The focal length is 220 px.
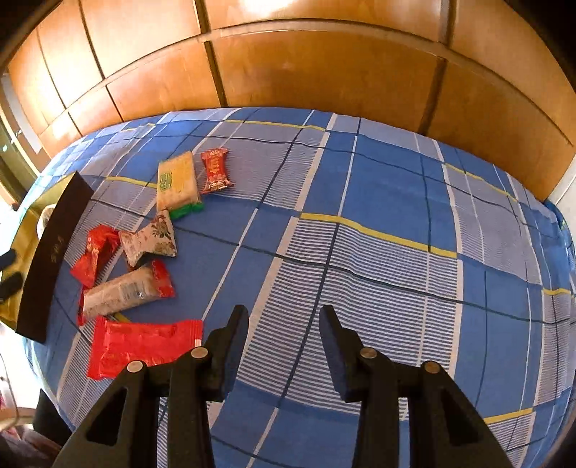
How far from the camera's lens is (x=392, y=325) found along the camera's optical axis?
0.484 feet

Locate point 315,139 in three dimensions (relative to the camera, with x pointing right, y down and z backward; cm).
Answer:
(4.2, -14.5, -26.0)

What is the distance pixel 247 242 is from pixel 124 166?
0.934 feet

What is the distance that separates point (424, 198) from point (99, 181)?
19.38 inches

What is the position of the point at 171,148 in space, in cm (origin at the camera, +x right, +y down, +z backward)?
(-17.4, -16.0, -28.4)

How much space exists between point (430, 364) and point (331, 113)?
1.172ft

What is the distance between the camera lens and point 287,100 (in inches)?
13.02

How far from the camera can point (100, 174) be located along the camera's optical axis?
0.289 meters

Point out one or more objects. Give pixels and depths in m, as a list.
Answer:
- cream-and-brown floral packet (151,241): 0.175 m
- flat bright red packet (140,344): 0.136 m
- small red wrapped sweet (215,171): 0.225 m

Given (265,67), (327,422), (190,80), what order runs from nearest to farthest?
(327,422) < (265,67) < (190,80)

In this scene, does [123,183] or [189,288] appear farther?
[123,183]

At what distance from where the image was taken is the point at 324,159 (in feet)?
0.787

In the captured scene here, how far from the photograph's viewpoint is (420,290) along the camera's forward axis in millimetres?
158

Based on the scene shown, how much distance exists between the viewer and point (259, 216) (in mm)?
207

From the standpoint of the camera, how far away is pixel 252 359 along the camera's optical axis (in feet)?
0.472

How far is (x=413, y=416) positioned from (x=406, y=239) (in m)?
0.164

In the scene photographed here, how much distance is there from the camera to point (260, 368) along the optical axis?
140 mm

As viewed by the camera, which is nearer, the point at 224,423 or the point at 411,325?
the point at 224,423
